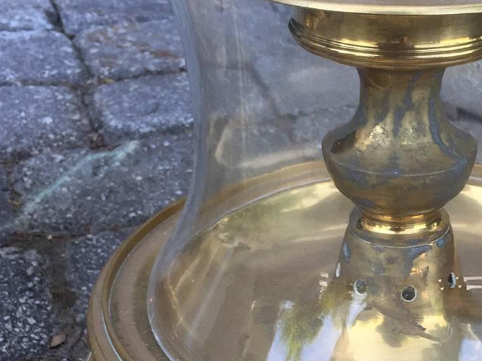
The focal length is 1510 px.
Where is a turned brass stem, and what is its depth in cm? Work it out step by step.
Position in the image: (400, 150)
Edge pixels: (400, 70), (400, 231)
Apparent size = 231 - 70 = 161 px
True size: about 6.7 cm
Distance = focal length * true size / apparent size = 1510 * 6.7 / 161 = 62.8 cm
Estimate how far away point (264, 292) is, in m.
0.691
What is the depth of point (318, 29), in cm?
59.5
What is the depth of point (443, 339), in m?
0.656
